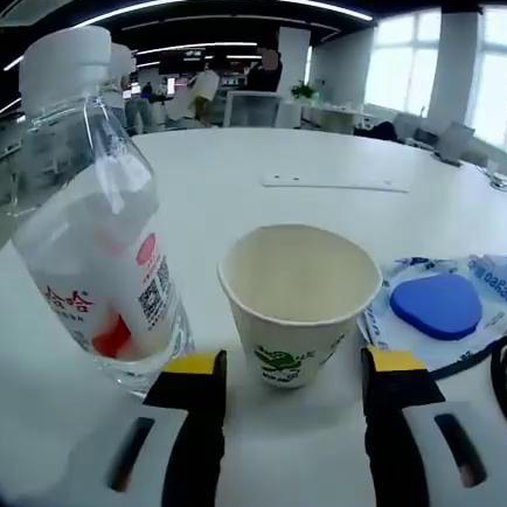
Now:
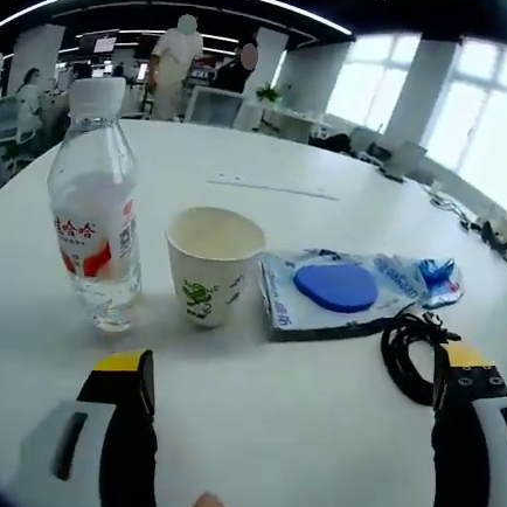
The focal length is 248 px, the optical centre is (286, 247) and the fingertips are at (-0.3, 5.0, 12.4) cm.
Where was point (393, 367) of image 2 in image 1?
[504, 398]
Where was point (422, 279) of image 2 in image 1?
out of view
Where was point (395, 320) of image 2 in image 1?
[504, 340]
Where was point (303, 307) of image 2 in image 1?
[408, 342]
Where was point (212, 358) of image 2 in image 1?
[299, 428]
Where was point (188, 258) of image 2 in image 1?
[262, 322]
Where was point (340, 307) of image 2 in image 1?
[450, 335]
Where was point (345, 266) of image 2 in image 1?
[441, 277]
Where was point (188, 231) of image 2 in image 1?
[258, 268]
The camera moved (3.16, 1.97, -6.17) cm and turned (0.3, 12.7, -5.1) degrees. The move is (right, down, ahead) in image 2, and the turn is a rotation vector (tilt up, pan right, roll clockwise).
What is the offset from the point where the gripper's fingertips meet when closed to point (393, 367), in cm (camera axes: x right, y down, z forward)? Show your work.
Match in image 1: (504, 398)
Lens distortion: too large to triangulate
Depth ≈ 20.4 cm
Right of the camera ≈ 10.4 cm
Down from the camera ≈ 11.6 cm
Offset = (right, down, depth) − fingertips = (10.4, 11.6, 20.4) − (-0.3, 5.0, 12.4) = (10.7, 6.6, 8.0) cm
Would the fingertips close on that exact spot? no
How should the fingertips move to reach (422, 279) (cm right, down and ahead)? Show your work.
Match in image 1: out of view, so can't triangulate
Depth ≈ 30.9 cm
Right of the camera ≈ 19.1 cm
Down from the camera ≈ 4.6 cm
Offset = (right, down, depth) − fingertips = (19.1, 4.6, 30.9) − (-0.3, 5.0, 12.4) = (19.4, -0.4, 18.5) cm
Would the fingertips close on that exact spot? no
